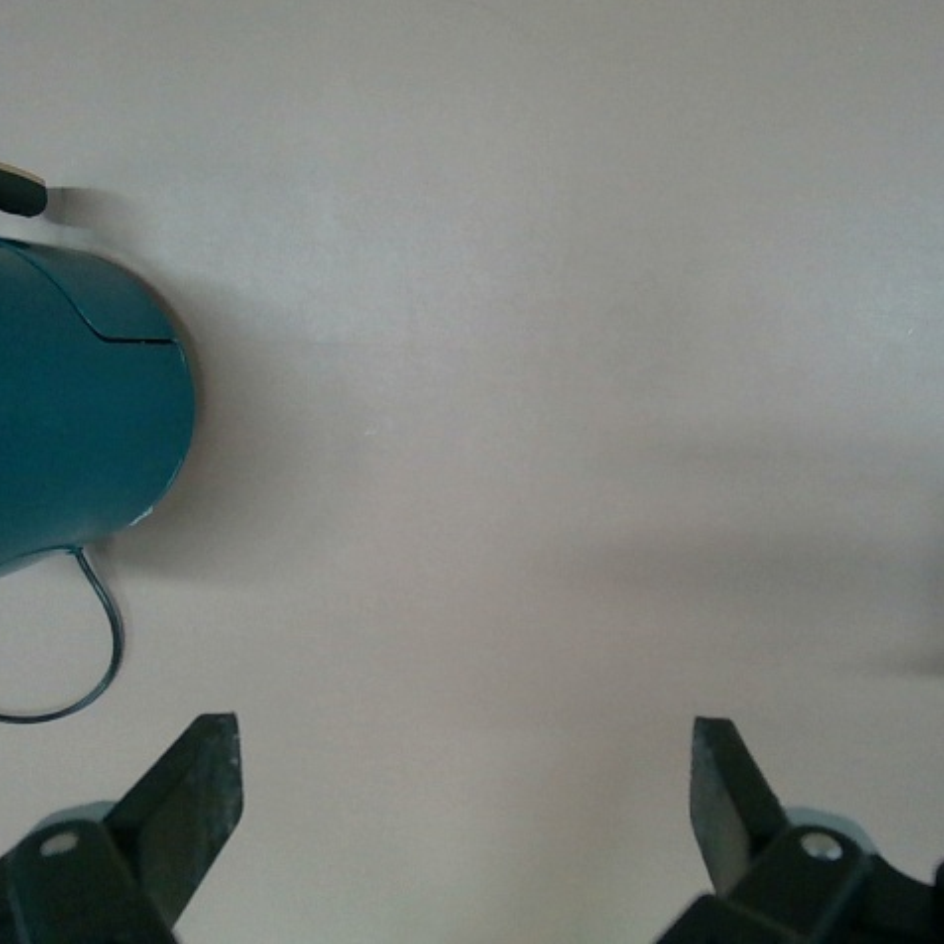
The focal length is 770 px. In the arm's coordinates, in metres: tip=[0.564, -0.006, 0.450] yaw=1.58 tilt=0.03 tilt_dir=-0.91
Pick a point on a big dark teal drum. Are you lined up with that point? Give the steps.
Big dark teal drum: pixel (34, 393)
Going straight down, the gripper lands at: (513, 494)
Error right in the picture ≈ -0.255 m
Error up in the picture ≈ 0.084 m
Picture right, in the arm's axes = (cos(yaw), sin(yaw)) = (cos(1.58), sin(1.58)) = (-0.009, 1.000)
Picture up, in the arm's axes = (-sin(yaw), cos(yaw)) = (-1.000, -0.009)
Move = error right · picture right + error up · picture up = -0.255 · (-0.009, 1.000) + 0.084 · (-1.000, -0.009) = (-0.082, -0.256) m
Target = tip + move = (0.564, -0.006) + (-0.082, -0.256) = (0.482, -0.262) m
Length of the move = √((-0.082)² + (-0.256)²) = 0.269 m
Lined up (within 0.02 m)? 0.269 ≥ 0.02, so no
